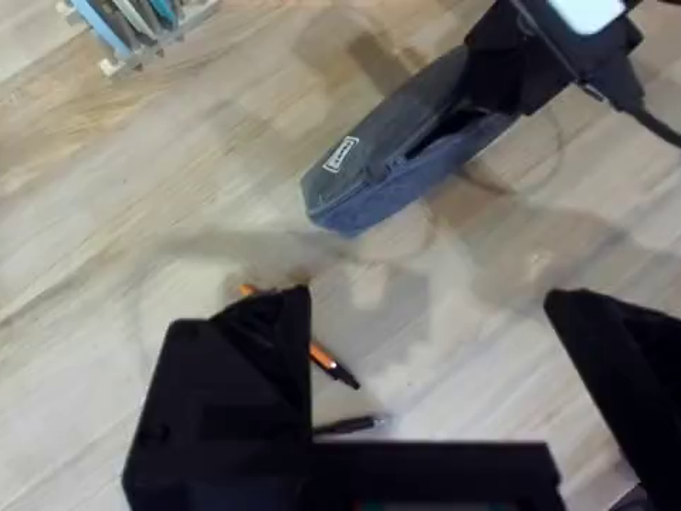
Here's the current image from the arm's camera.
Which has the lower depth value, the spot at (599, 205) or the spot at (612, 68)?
the spot at (612, 68)
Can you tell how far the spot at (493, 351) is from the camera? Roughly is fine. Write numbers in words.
twenty inches
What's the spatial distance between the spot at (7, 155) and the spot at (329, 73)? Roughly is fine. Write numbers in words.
twelve inches
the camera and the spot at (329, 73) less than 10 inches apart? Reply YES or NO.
NO
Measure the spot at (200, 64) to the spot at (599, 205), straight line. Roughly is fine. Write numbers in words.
seventeen inches
